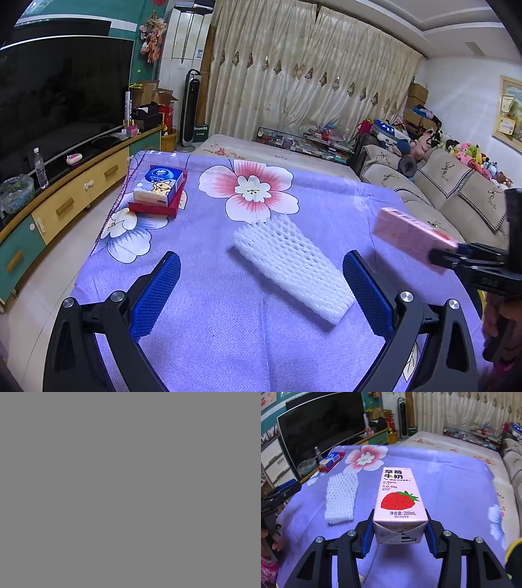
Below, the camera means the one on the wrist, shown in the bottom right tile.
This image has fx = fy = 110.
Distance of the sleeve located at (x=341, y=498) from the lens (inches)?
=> It's roughly 8.9 inches from the lens.
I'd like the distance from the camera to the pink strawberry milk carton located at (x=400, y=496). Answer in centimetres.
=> The depth is 11.2 centimetres.
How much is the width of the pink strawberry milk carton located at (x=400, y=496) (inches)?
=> Just about 1.8 inches.
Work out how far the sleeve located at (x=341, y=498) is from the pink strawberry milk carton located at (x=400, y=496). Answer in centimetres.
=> About 17.2 centimetres, straight-line.
